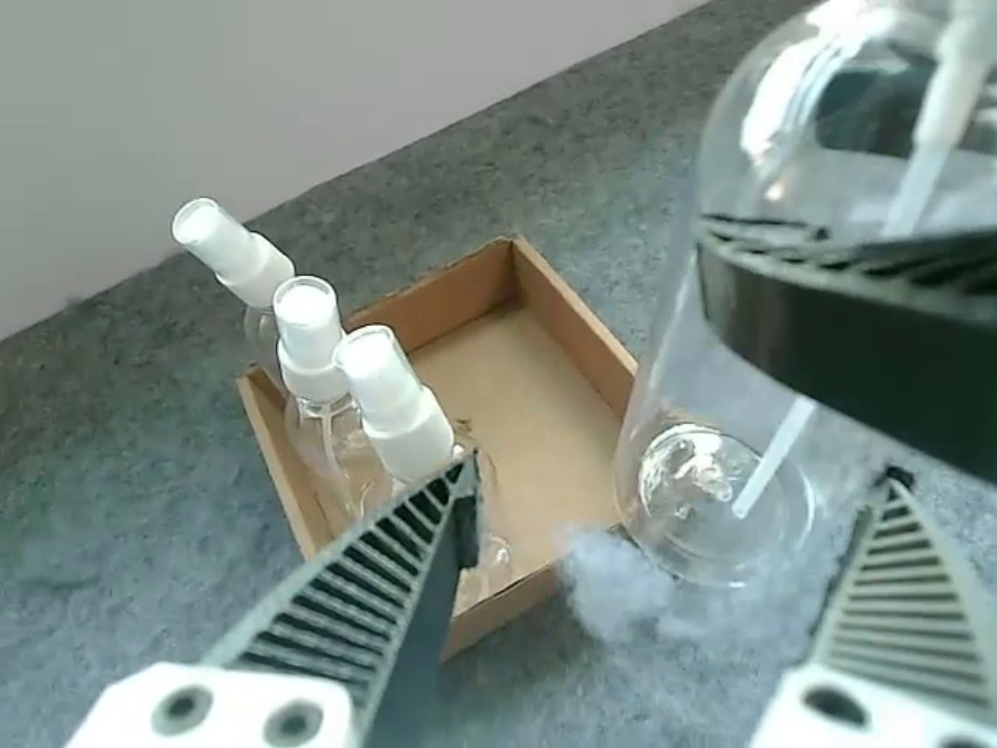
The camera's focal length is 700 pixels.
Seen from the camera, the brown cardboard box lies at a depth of 37.1 centimeters.
